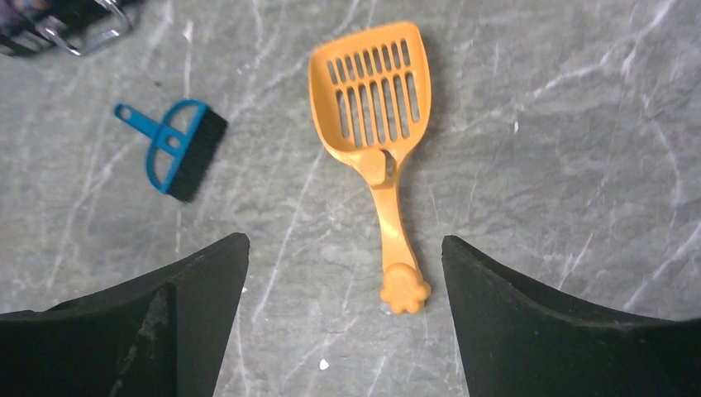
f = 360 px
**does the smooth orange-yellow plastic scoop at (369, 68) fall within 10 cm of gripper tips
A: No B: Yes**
A

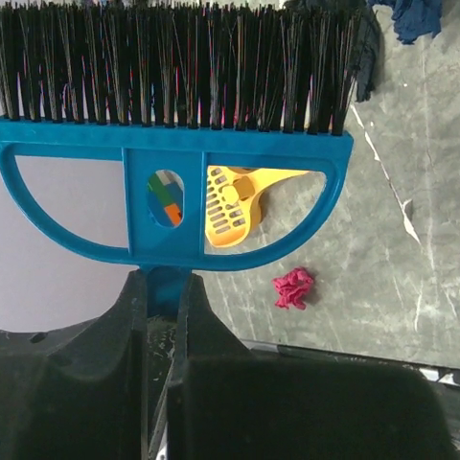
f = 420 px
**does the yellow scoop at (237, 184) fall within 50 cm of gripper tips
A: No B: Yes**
B

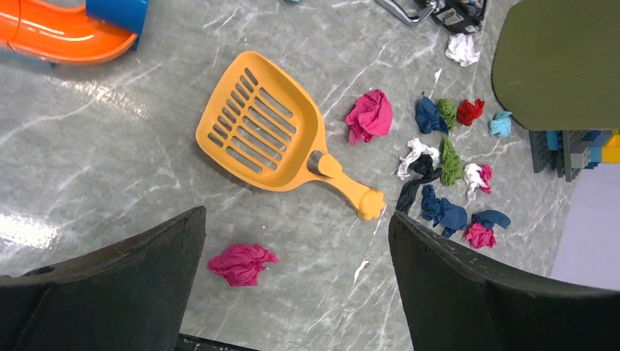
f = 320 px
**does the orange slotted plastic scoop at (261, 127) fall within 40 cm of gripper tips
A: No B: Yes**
B

